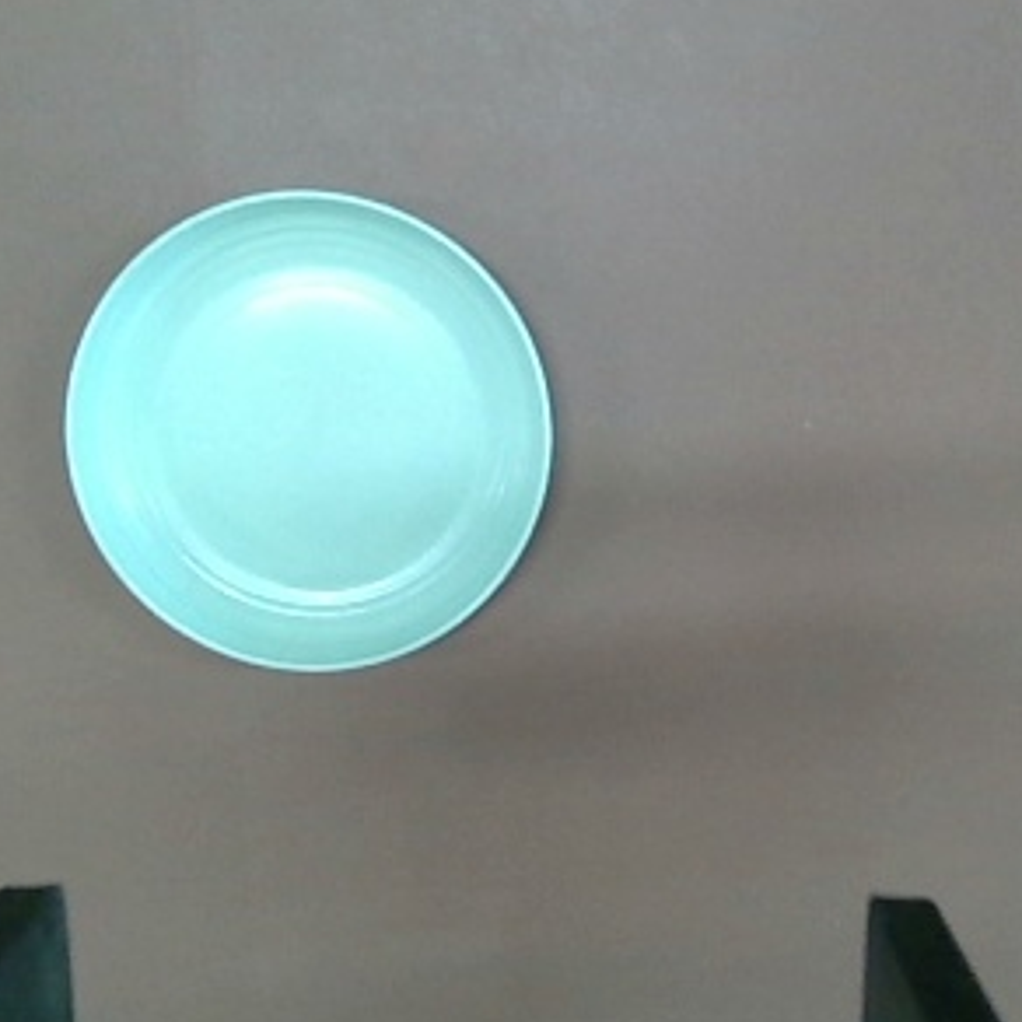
Operator: How wide should I open the fingers to get around the blue plate? I need it in inches. No need to be exact.
Robot: About 8 inches
Operator: Looking at this photo, what's the depth of the blue plate? I need it in inches. No need to be exact.
Robot: About 23 inches
